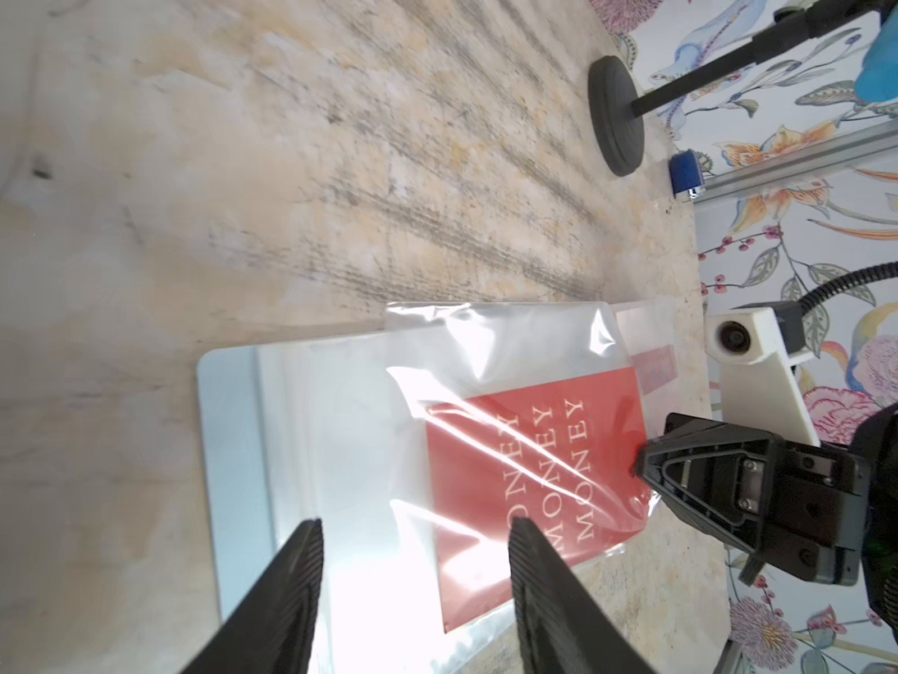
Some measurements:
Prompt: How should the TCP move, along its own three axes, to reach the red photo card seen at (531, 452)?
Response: Right: 5.4cm, down: 4.4cm, forward: 7.5cm

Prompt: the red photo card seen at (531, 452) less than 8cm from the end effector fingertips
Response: No

